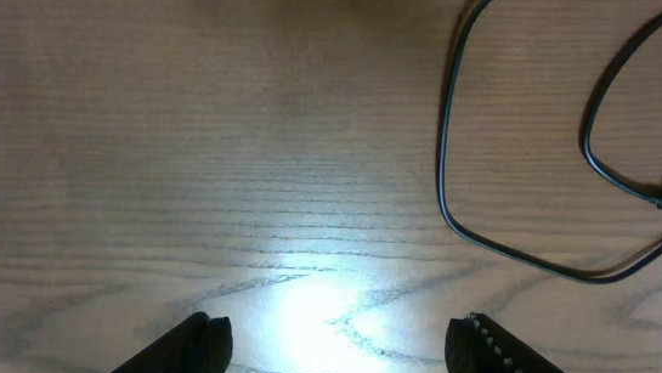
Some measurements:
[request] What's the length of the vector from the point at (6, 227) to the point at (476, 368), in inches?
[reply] They're about 10.0 in apart.
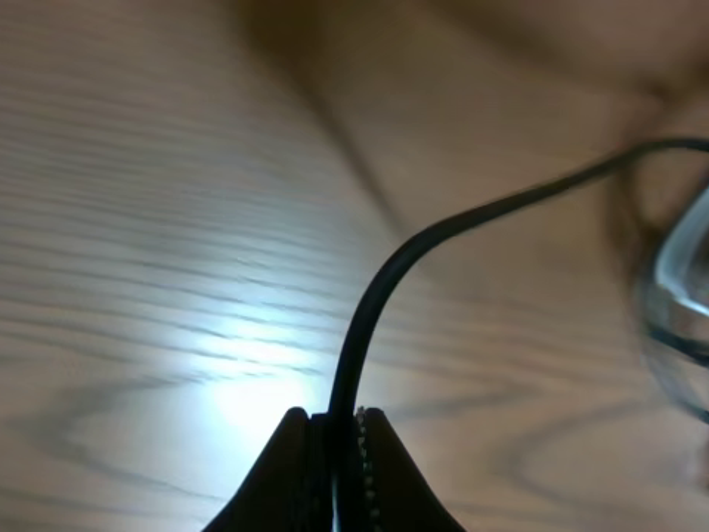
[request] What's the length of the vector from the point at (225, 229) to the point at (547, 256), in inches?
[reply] They're about 5.0 in apart.
